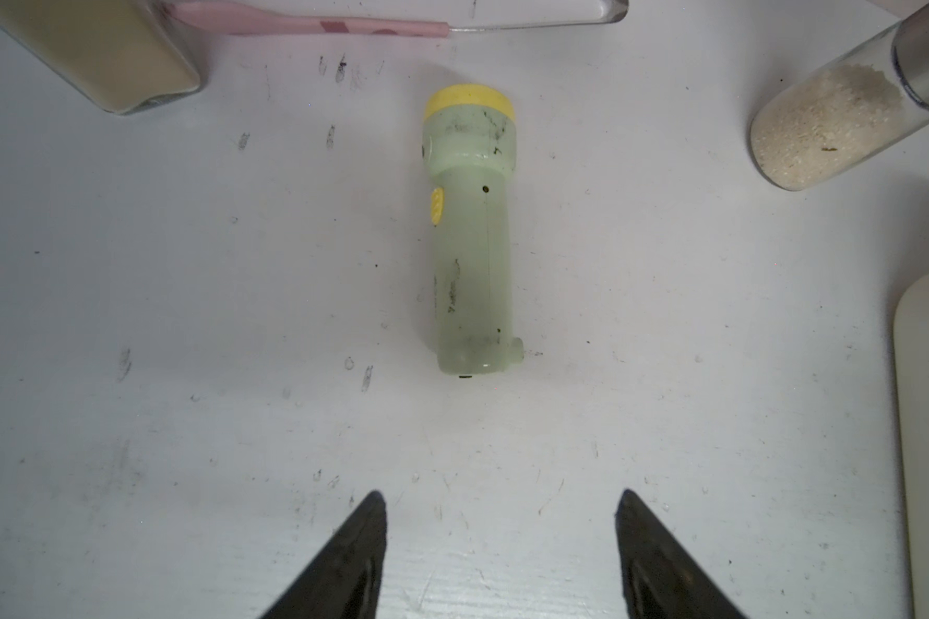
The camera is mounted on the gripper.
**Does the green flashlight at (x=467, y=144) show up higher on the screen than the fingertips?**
yes

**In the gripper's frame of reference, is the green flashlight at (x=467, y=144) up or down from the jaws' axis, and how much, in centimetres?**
up by 7.8

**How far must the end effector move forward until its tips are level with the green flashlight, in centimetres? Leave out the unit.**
10.2

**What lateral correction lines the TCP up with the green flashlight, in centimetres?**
left by 1.3

